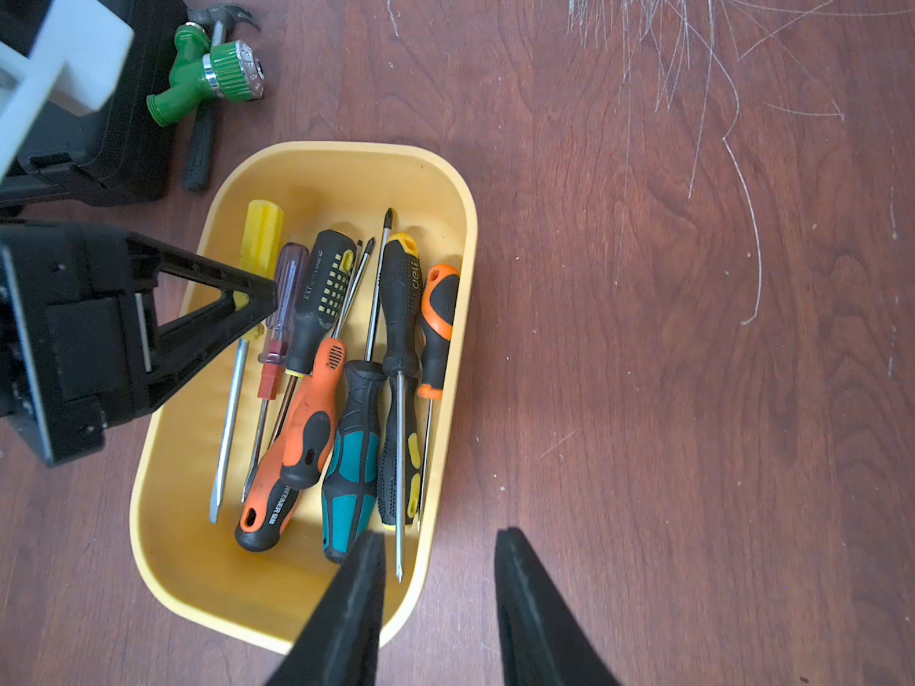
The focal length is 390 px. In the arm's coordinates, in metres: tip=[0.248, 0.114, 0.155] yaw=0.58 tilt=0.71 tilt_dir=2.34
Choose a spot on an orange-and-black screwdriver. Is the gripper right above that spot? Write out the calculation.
Orange-and-black screwdriver: at (291, 447)
Spot straight below the gripper: (485, 481)
Error right in the image ≈ -0.105 m
Error up in the image ≈ 0.019 m
Image right, in the arm's axes = (cos(yaw), sin(yaw)) = (cos(0.58), sin(0.58)) = (0.836, 0.548)
Image up, in the arm's axes = (-sin(yaw), cos(yaw)) = (-0.548, 0.836)
Move = error right × image right + error up × image up = -0.105 × (0.836, 0.548) + 0.019 × (-0.548, 0.836) = (-0.098, -0.042) m
Target = tip + move = (0.248, 0.114) + (-0.098, -0.042) = (0.150, 0.072) m
Distance to move = √((-0.098)² + (-0.042)²) = 0.107 m
Lined up (within 0.02 m)? 0.107 ≥ 0.02, so no
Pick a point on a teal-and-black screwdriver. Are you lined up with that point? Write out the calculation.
Teal-and-black screwdriver: at (353, 472)
Spot straight below the gripper: (485, 481)
Error right in the image ≈ -0.073 m
Error up in the image ≈ 0.006 m
Image right, in the arm's axes = (cos(yaw), sin(yaw)) = (cos(0.58), sin(0.58)) = (0.836, 0.548)
Image up, in the arm's axes = (-sin(yaw), cos(yaw)) = (-0.548, 0.836)
Move = error right × image right + error up × image up = -0.073 × (0.836, 0.548) + 0.006 × (-0.548, 0.836) = (-0.064, -0.035) m
Target = tip + move = (0.248, 0.114) + (-0.064, -0.035) = (0.184, 0.079) m
Distance to move = √((-0.064)² + (-0.035)²) = 0.073 m
Lined up (within 0.02 m)? 0.073 ≥ 0.02, so no
